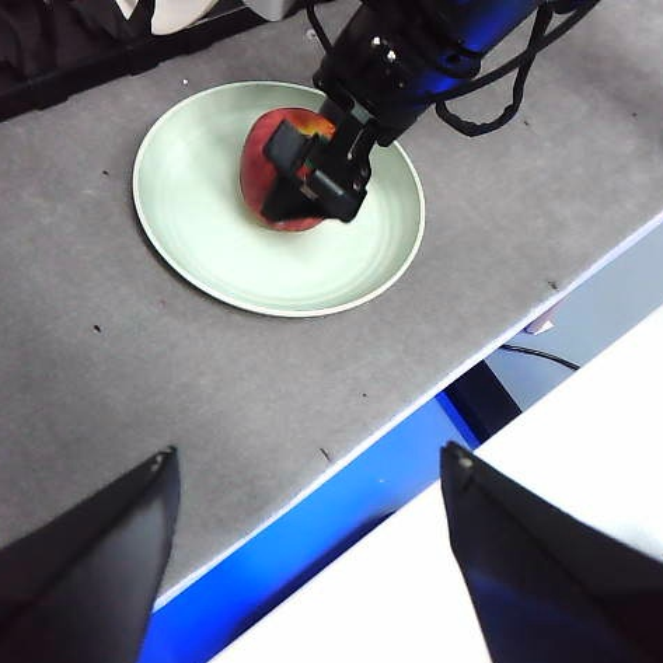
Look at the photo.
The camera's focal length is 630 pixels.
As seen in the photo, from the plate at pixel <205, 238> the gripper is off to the right.
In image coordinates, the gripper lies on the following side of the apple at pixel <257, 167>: right.
